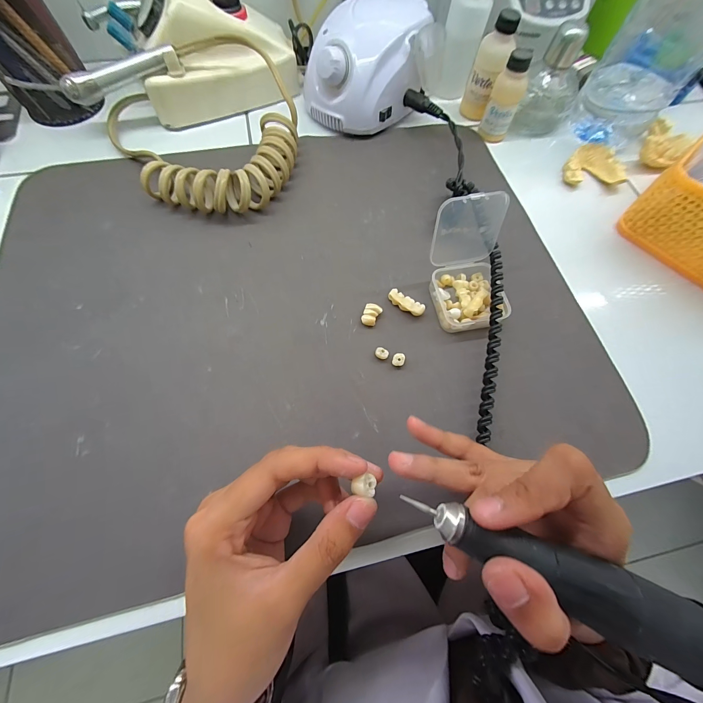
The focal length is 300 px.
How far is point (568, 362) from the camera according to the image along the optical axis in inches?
10.13

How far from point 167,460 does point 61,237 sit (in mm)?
235

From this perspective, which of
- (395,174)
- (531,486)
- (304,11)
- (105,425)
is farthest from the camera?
(304,11)

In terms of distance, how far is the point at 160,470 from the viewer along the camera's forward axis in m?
0.205

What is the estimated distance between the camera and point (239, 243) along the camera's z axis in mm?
280

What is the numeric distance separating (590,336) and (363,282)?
0.202m

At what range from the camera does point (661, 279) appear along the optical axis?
11.89 inches

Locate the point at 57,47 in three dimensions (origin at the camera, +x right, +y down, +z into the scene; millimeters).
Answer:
(-288, -298, 294)

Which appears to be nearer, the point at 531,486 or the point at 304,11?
the point at 531,486

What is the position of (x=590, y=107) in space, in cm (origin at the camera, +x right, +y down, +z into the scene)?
(28.0, -28.6, 35.1)

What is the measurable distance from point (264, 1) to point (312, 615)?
69.5cm

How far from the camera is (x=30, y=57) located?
286 millimetres

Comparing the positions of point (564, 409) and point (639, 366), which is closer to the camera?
point (564, 409)

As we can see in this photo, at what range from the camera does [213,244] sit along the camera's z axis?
27.9 centimetres

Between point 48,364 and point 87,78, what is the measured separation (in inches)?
10.66

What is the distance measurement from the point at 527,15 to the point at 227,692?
0.590 metres

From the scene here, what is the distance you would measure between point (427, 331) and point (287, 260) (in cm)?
14.1

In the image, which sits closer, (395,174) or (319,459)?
(319,459)

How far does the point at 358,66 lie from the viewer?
0.294 metres

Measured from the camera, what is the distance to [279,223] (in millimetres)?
289

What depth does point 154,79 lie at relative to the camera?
295mm

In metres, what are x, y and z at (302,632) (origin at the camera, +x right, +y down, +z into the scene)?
(-0.051, 0.290, 0.310)

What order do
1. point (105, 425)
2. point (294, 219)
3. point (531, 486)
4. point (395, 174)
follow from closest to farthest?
1. point (531, 486)
2. point (105, 425)
3. point (294, 219)
4. point (395, 174)
